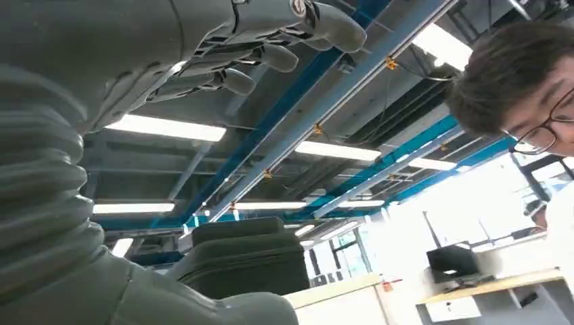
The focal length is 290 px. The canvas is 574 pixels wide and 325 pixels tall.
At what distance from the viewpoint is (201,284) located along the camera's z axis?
444mm

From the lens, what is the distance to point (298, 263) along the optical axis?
52.1 cm

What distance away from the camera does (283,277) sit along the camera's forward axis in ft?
1.64

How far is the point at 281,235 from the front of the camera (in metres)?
0.52

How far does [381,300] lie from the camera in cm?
38.7
